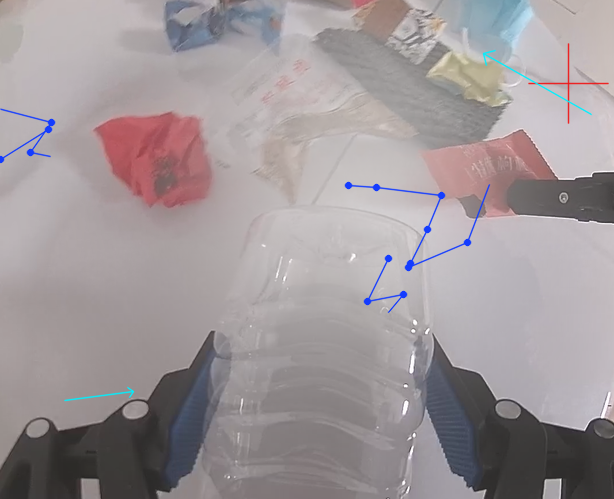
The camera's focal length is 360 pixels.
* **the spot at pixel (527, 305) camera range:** 18.6 cm.
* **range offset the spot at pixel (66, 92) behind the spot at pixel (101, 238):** 4.1 cm.
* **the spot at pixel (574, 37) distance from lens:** 124.0 cm.
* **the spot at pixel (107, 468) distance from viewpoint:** 5.3 cm.
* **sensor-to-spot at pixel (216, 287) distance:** 18.2 cm.
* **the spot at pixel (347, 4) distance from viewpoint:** 25.8 cm.
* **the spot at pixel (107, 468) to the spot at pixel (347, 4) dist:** 33.8 cm.
